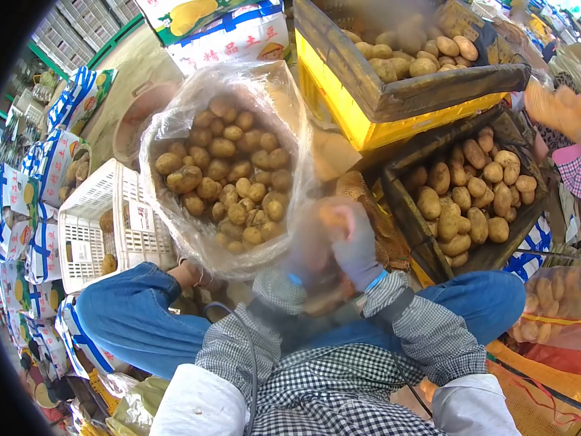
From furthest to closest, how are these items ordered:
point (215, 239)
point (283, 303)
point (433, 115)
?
point (215, 239) > point (433, 115) > point (283, 303)

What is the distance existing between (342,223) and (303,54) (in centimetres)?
51.9

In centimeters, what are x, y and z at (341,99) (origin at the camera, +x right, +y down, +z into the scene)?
(11.5, -28.9, 47.7)

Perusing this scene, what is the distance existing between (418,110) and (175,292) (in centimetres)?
69.1

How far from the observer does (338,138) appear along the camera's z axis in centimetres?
53.7

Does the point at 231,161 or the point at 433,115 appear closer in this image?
the point at 433,115

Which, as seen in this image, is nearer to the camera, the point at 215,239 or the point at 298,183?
the point at 298,183

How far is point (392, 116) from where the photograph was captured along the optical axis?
0.347 meters

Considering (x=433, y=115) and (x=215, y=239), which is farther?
(x=215, y=239)

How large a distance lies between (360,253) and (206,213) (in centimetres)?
54.3

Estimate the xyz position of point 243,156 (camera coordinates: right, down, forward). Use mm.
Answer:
(-161, -204, 724)

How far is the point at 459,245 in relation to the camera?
520mm

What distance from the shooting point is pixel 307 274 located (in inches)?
13.87

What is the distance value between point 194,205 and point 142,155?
0.733 ft

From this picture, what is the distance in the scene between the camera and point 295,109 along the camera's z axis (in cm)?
50.7

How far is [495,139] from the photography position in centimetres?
54.8

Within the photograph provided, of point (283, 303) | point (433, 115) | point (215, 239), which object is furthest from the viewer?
point (215, 239)

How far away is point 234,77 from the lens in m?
0.505

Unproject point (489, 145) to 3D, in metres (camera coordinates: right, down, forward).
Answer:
(0.676, -0.259, 0.512)

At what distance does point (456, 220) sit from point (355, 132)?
364 millimetres

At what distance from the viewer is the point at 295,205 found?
444mm

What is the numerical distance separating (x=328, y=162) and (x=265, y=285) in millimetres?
317

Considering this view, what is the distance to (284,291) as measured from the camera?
32.9cm
